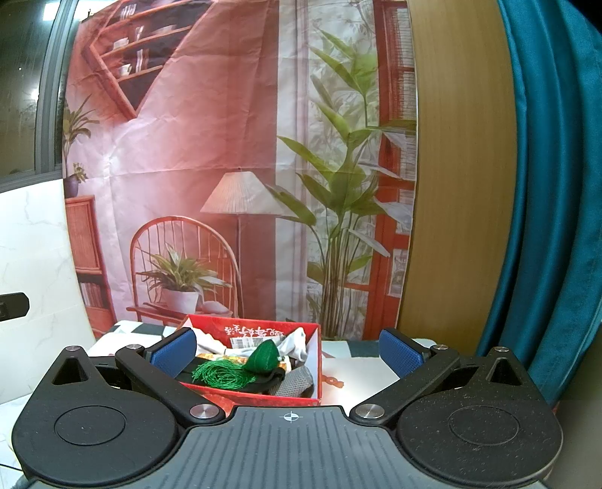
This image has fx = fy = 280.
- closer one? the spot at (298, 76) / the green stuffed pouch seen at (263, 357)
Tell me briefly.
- The green stuffed pouch seen at (263, 357) is closest.
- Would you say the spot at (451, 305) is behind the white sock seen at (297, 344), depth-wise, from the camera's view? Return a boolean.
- true
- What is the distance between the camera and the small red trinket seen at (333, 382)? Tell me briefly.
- It's roughly 60.2 cm from the lens.
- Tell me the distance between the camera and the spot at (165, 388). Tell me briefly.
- Its depth is about 6.5 cm.
